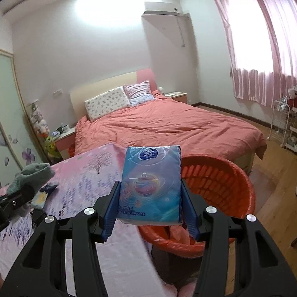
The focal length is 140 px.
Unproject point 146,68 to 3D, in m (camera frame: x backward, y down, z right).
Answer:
(-2.260, -1.449, -0.049)

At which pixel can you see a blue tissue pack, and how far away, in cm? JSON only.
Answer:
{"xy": [151, 182], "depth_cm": 10.9}

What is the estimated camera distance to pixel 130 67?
2.150 m

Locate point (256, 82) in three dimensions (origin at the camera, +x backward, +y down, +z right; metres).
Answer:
(-1.518, -1.019, 1.649)

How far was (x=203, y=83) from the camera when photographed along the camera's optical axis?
266.0cm

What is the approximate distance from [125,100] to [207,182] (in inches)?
77.24

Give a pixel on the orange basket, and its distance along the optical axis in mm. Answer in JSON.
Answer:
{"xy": [217, 180], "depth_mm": 371}

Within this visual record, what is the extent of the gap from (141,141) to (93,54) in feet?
6.115

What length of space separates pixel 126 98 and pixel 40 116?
1448 mm

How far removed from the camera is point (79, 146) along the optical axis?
1.330 meters

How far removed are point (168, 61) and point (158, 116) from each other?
162.3cm

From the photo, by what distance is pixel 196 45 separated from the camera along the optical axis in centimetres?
226.5

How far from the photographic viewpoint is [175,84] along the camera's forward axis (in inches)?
103.32

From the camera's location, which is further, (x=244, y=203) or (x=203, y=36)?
(x=203, y=36)

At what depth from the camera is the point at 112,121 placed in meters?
1.701

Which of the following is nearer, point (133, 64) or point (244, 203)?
point (244, 203)

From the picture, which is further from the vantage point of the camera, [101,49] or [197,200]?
[101,49]

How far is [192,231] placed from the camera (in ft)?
0.234

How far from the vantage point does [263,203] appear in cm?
78.2
